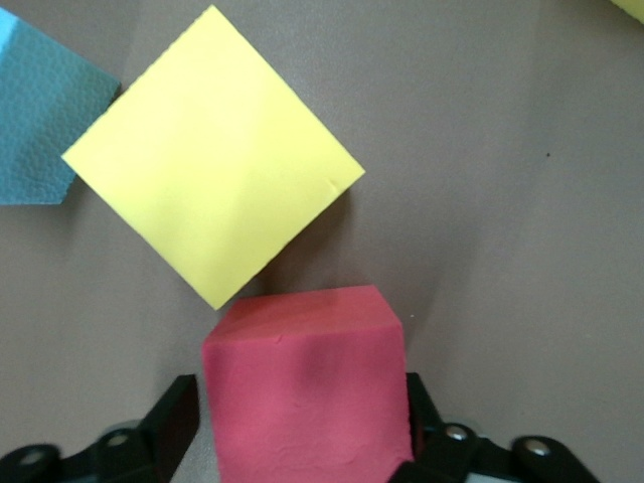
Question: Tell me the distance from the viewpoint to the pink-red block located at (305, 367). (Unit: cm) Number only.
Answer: 11.7

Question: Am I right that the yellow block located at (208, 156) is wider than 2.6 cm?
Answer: yes

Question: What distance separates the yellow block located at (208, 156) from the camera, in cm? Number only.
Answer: 10.9

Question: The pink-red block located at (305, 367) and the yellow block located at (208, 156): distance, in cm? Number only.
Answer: 6.8

